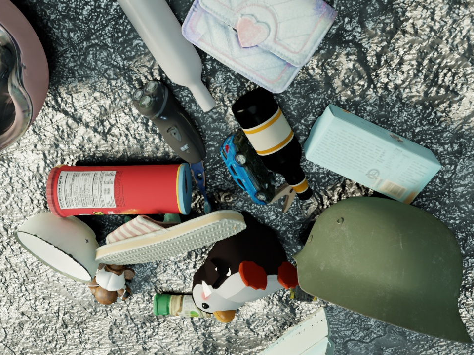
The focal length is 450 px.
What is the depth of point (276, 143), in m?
0.626
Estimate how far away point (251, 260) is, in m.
0.699
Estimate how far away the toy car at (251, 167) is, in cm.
68.5
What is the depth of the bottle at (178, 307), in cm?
86.8
